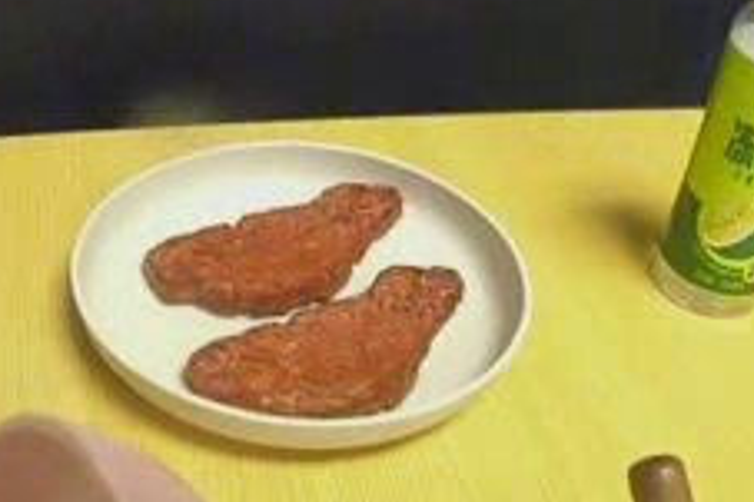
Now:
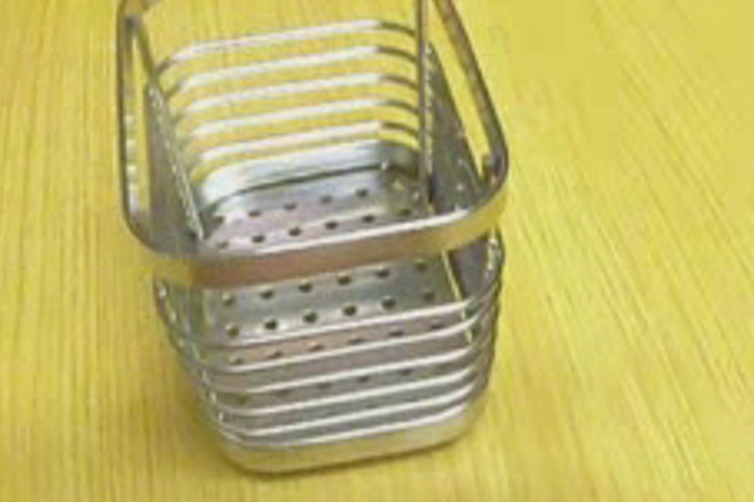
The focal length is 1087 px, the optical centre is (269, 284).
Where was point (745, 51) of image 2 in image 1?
out of view
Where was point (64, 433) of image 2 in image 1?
out of view
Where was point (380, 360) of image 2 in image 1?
out of view
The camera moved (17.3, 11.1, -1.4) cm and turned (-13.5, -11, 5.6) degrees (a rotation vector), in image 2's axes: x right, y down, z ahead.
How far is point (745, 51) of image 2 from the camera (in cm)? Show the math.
Same point in image 1: out of view, so can't triangulate
Estimated depth ≈ 33.8 cm
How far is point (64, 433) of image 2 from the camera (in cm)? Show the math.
Same point in image 1: out of view, so can't triangulate
Estimated depth ≈ 28.7 cm
